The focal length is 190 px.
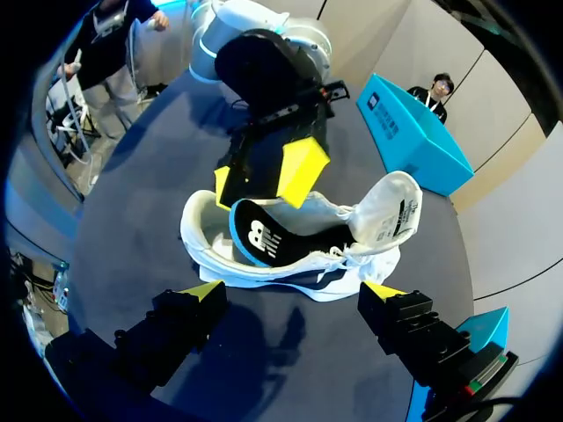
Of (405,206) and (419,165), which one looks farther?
(419,165)

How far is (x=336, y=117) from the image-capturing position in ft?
1.51

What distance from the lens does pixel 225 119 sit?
0.35 meters

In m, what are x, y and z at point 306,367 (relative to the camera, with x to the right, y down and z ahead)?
(0.018, 0.202, 0.185)

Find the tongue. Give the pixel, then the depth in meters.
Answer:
[392, 211], 0.146 meters

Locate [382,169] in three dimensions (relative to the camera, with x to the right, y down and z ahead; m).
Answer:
(0.216, -0.115, 0.405)

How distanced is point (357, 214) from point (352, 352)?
8.10 inches

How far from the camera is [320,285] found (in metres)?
0.20

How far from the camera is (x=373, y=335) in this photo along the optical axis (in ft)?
0.74

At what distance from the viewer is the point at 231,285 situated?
209mm

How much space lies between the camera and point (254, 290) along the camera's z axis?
0.22m

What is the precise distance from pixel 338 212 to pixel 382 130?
38.7 cm

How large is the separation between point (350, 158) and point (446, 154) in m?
0.25

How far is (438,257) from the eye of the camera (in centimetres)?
33.7

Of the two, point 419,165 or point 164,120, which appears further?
point 419,165

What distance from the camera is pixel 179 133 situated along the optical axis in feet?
0.98

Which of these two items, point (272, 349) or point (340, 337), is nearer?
point (272, 349)

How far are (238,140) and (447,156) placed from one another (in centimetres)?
44.9
